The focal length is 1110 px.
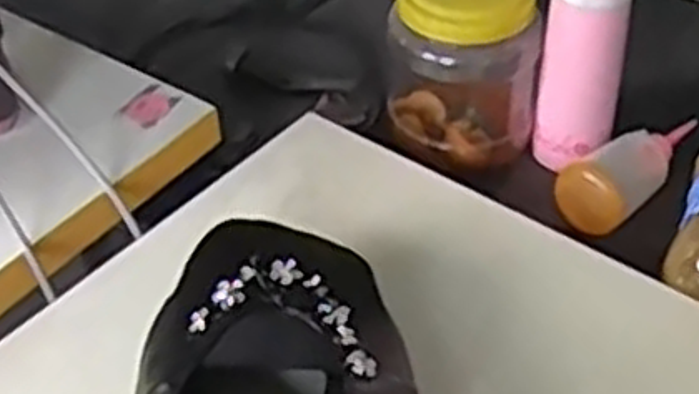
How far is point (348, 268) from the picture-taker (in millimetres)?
731

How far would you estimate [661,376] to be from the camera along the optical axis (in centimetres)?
68.0

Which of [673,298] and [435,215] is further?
[435,215]

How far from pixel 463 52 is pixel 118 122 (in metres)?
0.30

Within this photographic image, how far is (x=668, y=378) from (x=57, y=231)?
45.9cm

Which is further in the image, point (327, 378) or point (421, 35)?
point (421, 35)

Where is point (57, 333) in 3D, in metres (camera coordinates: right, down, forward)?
(-0.204, 0.096, 0.778)

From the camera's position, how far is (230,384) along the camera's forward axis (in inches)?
26.59

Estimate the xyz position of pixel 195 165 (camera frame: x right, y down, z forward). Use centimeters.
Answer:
(-13.0, -2.7, 94.4)

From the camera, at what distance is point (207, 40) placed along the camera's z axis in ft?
3.66

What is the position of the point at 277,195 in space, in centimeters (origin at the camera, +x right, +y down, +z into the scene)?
(-5.8, -0.1, 88.9)

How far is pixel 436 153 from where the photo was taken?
98.9 cm

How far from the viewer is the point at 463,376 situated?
29.83 inches

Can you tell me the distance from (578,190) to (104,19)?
1.822ft

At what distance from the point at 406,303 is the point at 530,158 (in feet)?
0.80

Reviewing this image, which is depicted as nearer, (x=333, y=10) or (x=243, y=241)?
(x=243, y=241)

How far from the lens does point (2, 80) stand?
35.28 inches

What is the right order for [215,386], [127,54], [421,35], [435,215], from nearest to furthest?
1. [215,386]
2. [435,215]
3. [421,35]
4. [127,54]

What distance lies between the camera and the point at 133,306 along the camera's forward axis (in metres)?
0.77

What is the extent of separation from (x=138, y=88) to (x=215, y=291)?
0.32 meters

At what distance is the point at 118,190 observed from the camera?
2.914 ft

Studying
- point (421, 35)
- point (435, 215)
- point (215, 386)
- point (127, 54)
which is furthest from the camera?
point (127, 54)

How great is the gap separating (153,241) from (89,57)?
0.24 meters
